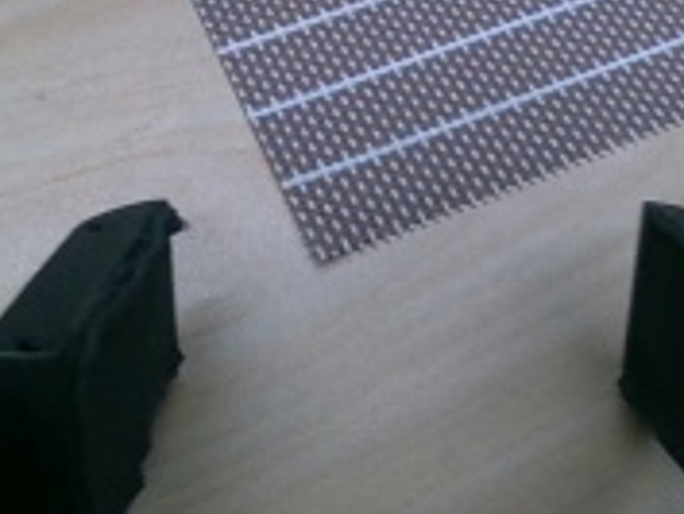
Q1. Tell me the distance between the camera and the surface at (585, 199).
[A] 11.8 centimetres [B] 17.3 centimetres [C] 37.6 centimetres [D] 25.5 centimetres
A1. A

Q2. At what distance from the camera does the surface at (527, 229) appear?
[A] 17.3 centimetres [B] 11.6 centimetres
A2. B

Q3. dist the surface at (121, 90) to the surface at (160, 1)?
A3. 1.7 centimetres.

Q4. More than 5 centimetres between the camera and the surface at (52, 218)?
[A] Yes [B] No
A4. A

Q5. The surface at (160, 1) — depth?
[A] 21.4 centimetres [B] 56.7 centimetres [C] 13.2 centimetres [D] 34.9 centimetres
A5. C

